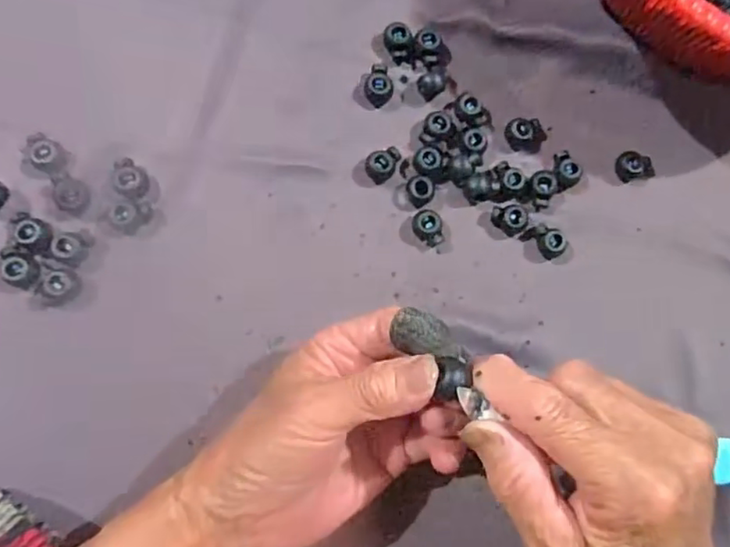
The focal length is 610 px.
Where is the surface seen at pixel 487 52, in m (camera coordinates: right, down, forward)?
(0.069, -0.122, 0.339)

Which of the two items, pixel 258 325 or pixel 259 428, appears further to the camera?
pixel 258 325

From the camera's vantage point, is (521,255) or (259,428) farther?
(521,255)

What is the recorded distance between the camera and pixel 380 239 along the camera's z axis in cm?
32.6

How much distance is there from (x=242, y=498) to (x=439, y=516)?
113 mm

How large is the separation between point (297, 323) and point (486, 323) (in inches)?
3.83

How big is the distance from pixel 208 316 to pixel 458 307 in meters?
0.126

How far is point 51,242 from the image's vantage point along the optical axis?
31.1 cm

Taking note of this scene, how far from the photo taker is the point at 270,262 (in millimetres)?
323

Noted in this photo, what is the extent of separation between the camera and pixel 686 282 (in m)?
0.323

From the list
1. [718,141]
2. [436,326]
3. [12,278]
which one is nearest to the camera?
[436,326]

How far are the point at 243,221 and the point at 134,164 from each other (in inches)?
2.30

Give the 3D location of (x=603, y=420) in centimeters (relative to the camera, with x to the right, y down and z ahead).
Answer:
(8.6, 5.3, 21.1)

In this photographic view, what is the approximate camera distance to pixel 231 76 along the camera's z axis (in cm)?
33.5

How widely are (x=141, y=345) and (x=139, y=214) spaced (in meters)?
0.064

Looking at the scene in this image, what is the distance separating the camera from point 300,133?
332mm

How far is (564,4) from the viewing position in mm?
336

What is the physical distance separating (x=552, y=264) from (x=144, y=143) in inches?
8.64

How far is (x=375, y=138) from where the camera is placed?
0.333 m

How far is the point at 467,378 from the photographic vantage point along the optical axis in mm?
226

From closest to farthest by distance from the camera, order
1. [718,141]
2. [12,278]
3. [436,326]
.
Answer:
[436,326] → [12,278] → [718,141]

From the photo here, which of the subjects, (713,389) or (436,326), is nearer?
(436,326)

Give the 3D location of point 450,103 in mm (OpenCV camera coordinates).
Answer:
(47, -93, 335)
